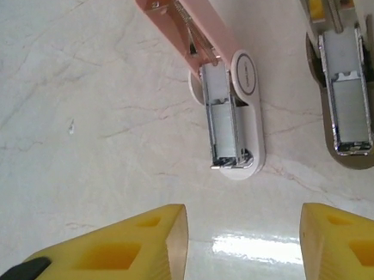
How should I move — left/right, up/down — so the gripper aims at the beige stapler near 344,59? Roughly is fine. right by 43 mm and up by 24 mm
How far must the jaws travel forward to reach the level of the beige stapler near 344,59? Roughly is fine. approx. 65 mm
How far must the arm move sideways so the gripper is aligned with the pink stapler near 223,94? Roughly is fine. left by 8 mm
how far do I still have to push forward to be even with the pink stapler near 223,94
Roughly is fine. approx. 81 mm
